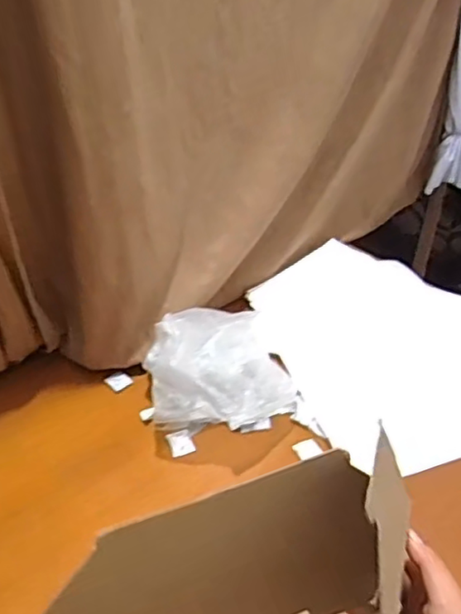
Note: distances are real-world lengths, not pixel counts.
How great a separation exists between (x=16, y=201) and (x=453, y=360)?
25.41 inches

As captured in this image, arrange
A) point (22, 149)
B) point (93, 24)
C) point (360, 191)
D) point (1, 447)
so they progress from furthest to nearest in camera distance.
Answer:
point (360, 191) > point (1, 447) > point (22, 149) > point (93, 24)

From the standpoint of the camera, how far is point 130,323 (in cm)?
87.7

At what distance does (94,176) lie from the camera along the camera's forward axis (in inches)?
29.72

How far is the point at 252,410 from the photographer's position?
2.552 feet

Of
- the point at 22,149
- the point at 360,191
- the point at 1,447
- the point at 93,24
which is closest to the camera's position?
the point at 93,24

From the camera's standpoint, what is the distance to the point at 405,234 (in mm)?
1824

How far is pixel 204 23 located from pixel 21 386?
0.562 meters

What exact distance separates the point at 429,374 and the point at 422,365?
1.9cm

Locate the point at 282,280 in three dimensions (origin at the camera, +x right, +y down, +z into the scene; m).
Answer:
(0.086, -0.041, 1.063)

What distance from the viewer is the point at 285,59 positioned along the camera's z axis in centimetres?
91.1

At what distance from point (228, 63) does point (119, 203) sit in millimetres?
239

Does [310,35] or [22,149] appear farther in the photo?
[310,35]

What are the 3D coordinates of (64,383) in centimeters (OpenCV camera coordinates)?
(-25.3, 11.8, 93.8)

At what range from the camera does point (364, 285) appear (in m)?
1.065

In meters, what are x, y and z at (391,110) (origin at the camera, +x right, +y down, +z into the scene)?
(0.270, -0.327, 1.108)

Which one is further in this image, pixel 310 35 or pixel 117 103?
pixel 310 35

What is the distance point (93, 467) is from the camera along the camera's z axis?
0.821 metres

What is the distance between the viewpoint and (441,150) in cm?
128.4

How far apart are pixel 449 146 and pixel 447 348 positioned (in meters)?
0.511

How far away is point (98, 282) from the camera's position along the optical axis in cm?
83.2

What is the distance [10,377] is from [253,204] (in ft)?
1.513
